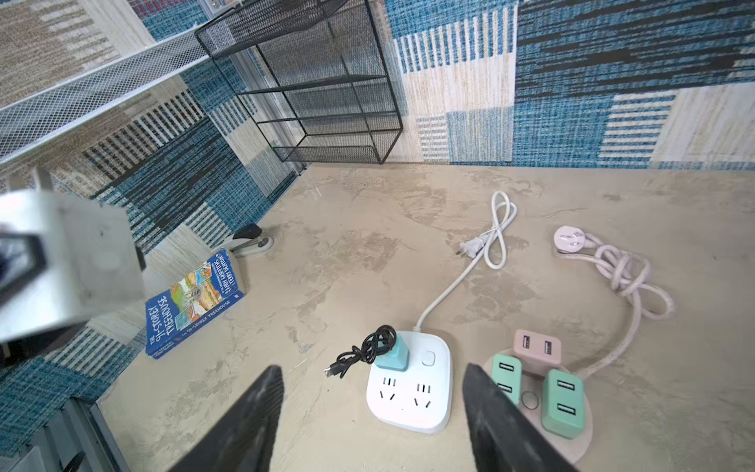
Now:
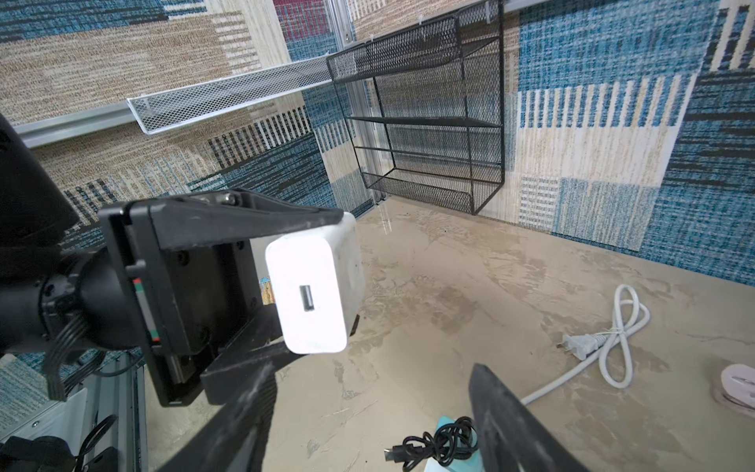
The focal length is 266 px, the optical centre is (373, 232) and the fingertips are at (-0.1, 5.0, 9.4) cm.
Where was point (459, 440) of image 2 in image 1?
[380, 343]
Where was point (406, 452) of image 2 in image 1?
[341, 365]
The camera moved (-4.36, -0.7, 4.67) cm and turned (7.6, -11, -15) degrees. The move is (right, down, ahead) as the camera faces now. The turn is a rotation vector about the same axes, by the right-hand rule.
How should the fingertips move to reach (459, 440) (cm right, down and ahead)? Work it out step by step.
Same point in image 1: (380, 343)
Lens distortion: small
Corrected for the turn = (380, 343) rotated by (-7.6, 11, 15) degrees = (397, 393)
Shift in x = 397 - 459 = -62 px
Pixels from centre = 397 - 373 = 24 px
Depth = (focal length × move right - pixels from centre × move ahead) / shift = (266 × (-4.36) - 24 × 4.67) / (-62) = (-1159.76 - 112.08) / (-62) = -1271.84 / (-62) = 20.5 cm
Right of the camera ≈ 6.6 cm
Down from the camera ≈ 15.0 cm
Offset = (right, down, depth) - fingertips = (6.6, 15.0, 20.5) - (-0.1, 5.0, 9.4) = (6.7, 10.0, 11.1) cm
Between the fingers? no
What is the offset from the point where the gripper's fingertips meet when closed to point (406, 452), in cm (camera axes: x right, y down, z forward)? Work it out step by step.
Same point in image 1: (341, 365)
Lens distortion: small
Corrected for the turn = (341, 365) rotated by (-7.6, 11, 15) degrees = (351, 402)
Shift in x = 351 - 406 = -55 px
Pixels from centre = 351 - 373 = -22 px
Depth = (focal length × move right - pixels from centre × move ahead) / shift = (266 × (-4.36) - (-22) × 4.67) / (-55) = (-1159.76 - (-102.74)) / (-55) = -1057.02 / (-55) = 19.2 cm
Right of the camera ≈ 2.4 cm
Down from the camera ≈ 14.9 cm
Offset = (right, down, depth) - fingertips = (2.4, 14.9, 19.2) - (-0.1, 5.0, 9.4) = (2.5, 9.9, 9.8) cm
Between the fingers? no
